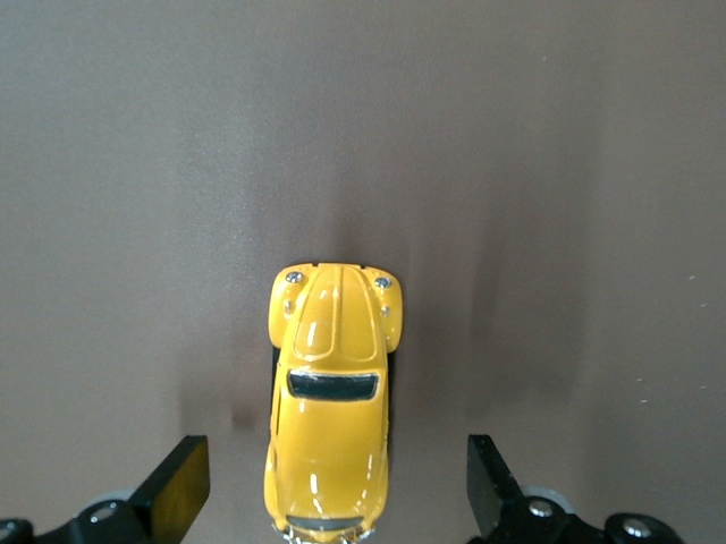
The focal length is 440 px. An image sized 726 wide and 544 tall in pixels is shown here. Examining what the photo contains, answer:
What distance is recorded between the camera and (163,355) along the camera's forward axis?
170 millimetres

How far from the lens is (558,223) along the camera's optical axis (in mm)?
175

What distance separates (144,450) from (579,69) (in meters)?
0.227

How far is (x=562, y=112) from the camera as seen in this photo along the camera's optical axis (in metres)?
0.170

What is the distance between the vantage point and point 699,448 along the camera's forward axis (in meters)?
0.190

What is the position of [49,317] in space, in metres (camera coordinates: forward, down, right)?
(0.165, 0.016, -0.120)

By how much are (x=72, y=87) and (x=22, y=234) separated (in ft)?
0.186

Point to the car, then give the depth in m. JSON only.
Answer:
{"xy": [332, 397], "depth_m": 0.146}

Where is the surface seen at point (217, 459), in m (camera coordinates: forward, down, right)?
(0.176, 0.074, -0.060)

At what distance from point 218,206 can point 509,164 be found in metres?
0.113

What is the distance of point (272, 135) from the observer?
0.164 metres

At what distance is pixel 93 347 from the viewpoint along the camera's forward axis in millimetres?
168

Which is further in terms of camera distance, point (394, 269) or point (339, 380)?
point (394, 269)

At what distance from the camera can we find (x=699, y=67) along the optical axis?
0.172m

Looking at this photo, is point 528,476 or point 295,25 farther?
point 528,476

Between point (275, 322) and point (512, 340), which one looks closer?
point (275, 322)

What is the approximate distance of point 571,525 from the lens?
0.326ft

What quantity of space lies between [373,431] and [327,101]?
0.120 m
